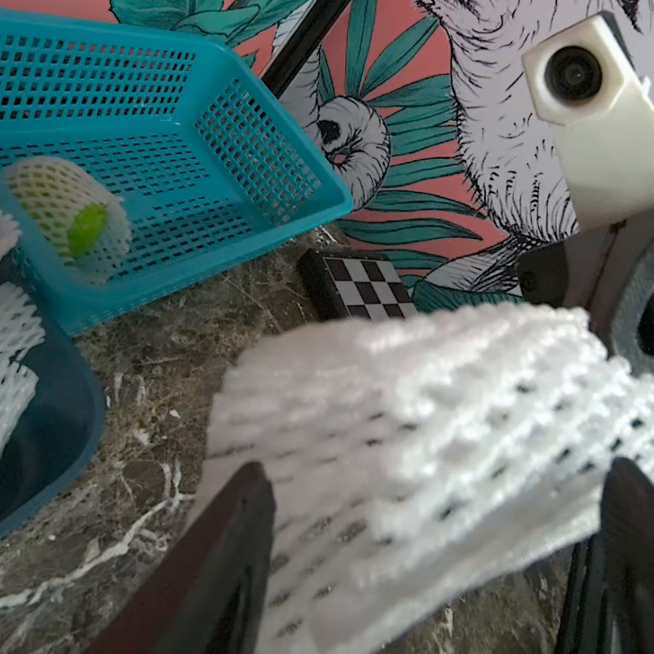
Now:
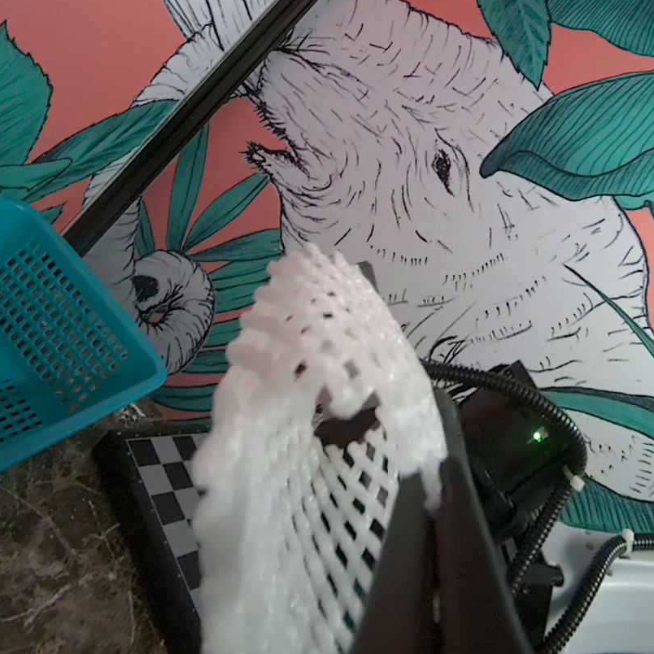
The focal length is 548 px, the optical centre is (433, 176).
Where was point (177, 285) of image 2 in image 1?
[357, 130]
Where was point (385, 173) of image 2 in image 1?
[562, 10]
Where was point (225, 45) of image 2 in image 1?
out of view
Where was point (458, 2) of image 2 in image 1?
out of view
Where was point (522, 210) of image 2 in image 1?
out of view
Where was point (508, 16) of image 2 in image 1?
out of view
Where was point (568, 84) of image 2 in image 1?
out of view
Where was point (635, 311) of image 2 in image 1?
out of view
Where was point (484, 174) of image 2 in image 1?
out of view
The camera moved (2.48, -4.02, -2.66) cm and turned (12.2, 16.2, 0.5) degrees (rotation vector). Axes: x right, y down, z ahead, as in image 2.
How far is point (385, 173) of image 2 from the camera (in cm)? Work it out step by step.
In image 1: (562, 10)
Lens distortion: small, but non-square pixels can throw off triangulation
Estimated depth: about 77.9 cm
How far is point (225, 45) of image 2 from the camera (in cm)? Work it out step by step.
In image 1: out of view, so can't triangulate
Estimated depth: about 78.5 cm
